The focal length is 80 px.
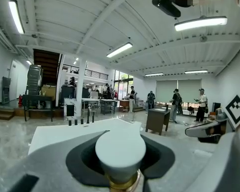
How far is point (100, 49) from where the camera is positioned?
2795mm

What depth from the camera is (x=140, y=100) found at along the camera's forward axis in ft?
17.939

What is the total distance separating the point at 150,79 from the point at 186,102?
10.279ft

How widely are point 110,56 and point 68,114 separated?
2706mm

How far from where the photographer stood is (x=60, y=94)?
2.920 m

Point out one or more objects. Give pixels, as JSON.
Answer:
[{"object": "bottle", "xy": [121, 154]}]

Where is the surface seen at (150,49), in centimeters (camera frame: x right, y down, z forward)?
(110.3, -170.1, 238.4)

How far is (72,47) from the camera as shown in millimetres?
2524

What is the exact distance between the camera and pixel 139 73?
500.4 cm

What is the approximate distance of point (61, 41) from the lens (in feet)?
6.754

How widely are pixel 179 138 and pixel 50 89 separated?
15.324 ft

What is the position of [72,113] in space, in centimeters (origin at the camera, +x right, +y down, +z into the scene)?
(-178.6, 67.8, 257.3)

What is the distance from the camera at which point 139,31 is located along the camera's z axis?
170.9 centimetres

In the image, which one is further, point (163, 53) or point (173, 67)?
point (173, 67)

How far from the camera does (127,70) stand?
4864 millimetres

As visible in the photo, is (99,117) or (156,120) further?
(99,117)

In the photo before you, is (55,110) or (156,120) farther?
(55,110)

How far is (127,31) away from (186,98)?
5.574 metres
